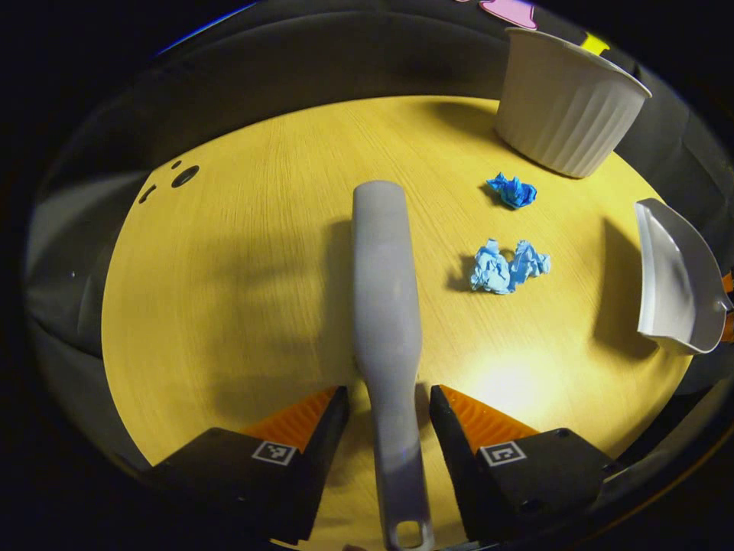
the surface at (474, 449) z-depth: 6.2 centimeters
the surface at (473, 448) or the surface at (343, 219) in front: the surface at (473, 448)
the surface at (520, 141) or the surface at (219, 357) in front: the surface at (219, 357)
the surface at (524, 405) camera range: 12.3 centimeters
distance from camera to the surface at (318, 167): 22.6 centimeters
